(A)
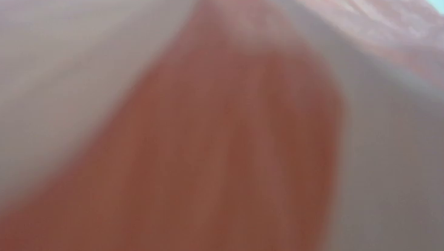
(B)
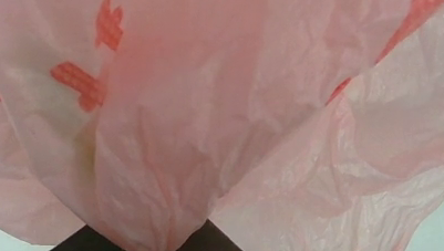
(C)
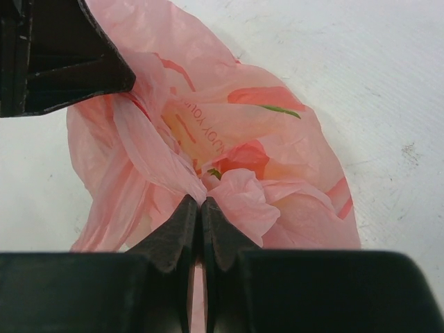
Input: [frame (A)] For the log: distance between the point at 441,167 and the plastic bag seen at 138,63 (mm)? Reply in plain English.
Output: The straight-line distance between the point at 441,167 and the plastic bag seen at 138,63 is 242 mm.
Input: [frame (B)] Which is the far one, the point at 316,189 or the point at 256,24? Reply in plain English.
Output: Seen from the camera, of the point at 316,189 and the point at 256,24 the further one is the point at 316,189.
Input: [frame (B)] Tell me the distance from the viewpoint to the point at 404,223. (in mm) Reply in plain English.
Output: The point at 404,223 sits 302 mm from the camera.
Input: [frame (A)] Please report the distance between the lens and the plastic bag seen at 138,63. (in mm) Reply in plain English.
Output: The distance from the camera to the plastic bag seen at 138,63 is 221 mm.
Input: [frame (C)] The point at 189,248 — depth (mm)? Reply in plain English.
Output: The scene depth at the point at 189,248 is 84 mm.
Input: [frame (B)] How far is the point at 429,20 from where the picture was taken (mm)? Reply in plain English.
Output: Along the camera's viewing axis, the point at 429,20 is 272 mm out.
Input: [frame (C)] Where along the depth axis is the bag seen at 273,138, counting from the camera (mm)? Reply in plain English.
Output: From the lens, the bag seen at 273,138 is about 218 mm away.
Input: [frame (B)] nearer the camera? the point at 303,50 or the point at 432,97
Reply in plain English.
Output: Measured from the camera, the closer of the point at 303,50 and the point at 432,97 is the point at 303,50.
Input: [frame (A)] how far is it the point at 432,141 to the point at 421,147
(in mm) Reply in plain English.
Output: The point at 432,141 and the point at 421,147 are 9 mm apart.
